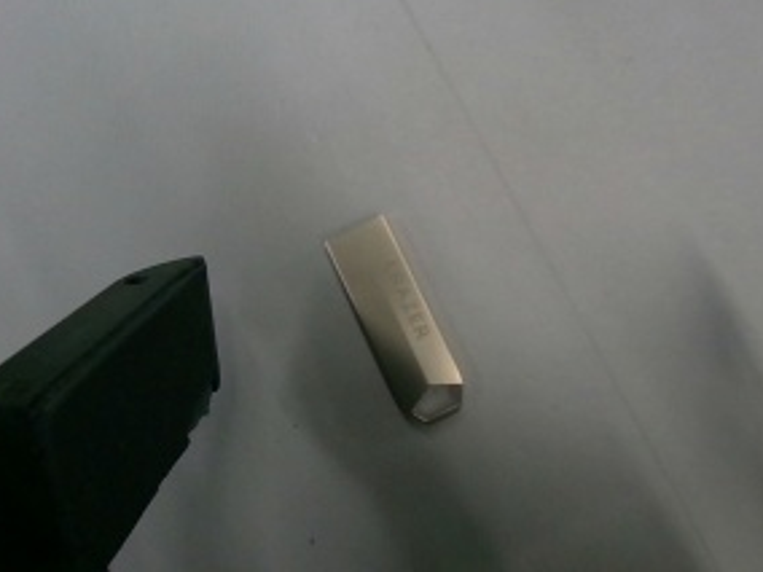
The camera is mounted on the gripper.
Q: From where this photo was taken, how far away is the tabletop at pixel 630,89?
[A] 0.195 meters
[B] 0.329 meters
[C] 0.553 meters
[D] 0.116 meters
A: [D] 0.116 meters
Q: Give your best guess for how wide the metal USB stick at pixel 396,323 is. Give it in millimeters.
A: 13 millimeters
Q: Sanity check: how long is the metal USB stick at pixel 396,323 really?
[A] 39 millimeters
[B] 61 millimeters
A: [A] 39 millimeters
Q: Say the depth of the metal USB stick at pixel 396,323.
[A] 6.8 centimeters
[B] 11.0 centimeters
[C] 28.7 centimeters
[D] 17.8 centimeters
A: [B] 11.0 centimeters
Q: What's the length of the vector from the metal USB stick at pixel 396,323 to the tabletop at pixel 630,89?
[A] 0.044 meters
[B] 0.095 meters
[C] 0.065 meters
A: [C] 0.065 meters
